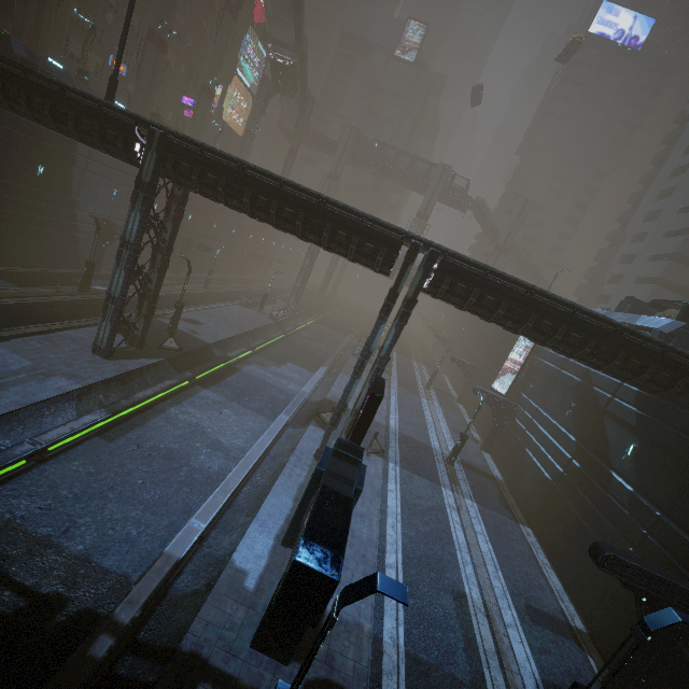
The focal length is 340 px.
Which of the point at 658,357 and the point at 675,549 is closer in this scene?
the point at 675,549

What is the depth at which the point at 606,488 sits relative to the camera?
16750mm

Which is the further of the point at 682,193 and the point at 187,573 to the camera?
the point at 682,193

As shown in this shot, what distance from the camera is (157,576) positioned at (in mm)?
10047

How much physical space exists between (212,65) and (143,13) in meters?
7.68

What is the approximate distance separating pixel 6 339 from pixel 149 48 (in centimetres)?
3186

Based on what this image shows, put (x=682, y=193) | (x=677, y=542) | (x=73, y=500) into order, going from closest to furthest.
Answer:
(x=73, y=500), (x=677, y=542), (x=682, y=193)

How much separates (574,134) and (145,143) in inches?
3056

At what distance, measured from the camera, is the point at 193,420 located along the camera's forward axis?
1888cm

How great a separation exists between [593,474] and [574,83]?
255 feet

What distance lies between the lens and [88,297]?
25.7m

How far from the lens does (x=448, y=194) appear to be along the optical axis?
2293 inches

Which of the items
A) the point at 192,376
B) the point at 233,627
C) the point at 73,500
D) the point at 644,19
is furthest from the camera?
the point at 644,19

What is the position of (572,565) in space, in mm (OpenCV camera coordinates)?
(11184, 10867, 16922)

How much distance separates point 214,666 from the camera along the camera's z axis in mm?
8336

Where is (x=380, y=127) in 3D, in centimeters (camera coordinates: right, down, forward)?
(686, -4124, 6550)

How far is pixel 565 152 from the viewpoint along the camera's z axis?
6556cm

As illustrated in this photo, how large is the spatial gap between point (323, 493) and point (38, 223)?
3005 centimetres

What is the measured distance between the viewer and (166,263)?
2011 centimetres

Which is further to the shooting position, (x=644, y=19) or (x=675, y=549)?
(x=644, y=19)

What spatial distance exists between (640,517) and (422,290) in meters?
13.4

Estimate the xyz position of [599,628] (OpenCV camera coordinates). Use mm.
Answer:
(10595, 11805, 14336)

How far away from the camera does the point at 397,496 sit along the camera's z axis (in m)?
18.1
